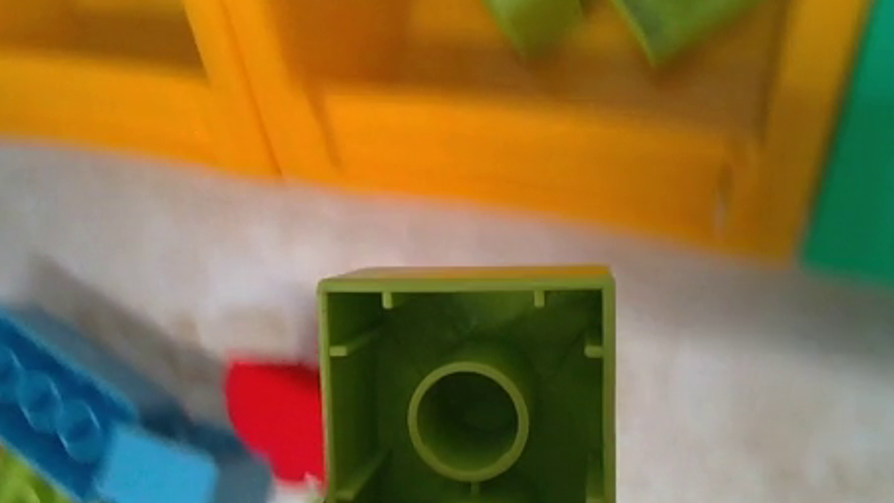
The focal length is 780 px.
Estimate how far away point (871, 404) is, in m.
0.18
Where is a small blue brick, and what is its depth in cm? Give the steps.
Location: (32, 382)
Edges: (18, 454), (99, 346)
Size in the image = sqrt((99 - 18)**2 + (454 - 346)**2) = 135 px
True size ~ 3.6 cm
Distance from the camera = focal length * true size / size in the image = 780 * 3.6 / 135 = 20.8 cm
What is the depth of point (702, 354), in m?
0.19
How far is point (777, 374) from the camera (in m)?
0.18
